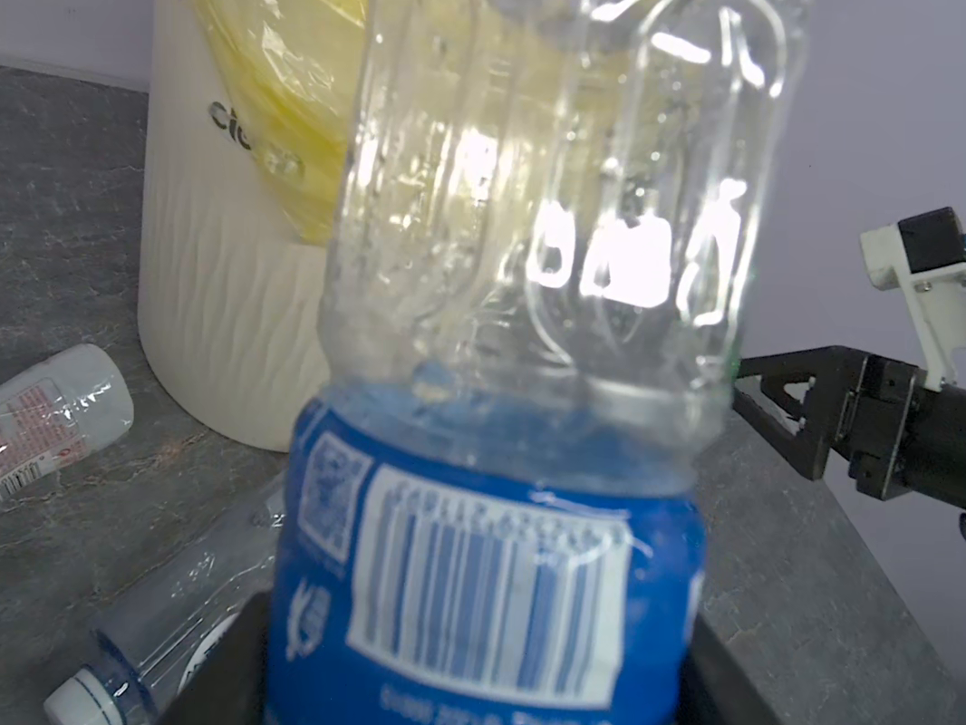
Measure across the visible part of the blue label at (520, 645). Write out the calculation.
Physical span ≈ 4.7 cm
Endpoints: (272, 614), (680, 665)
Span in the image = √((680 - 272)² + (665 - 614)²) = 411 px
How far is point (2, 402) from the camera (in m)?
0.313
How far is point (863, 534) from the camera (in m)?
0.690
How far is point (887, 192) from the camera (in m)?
0.704
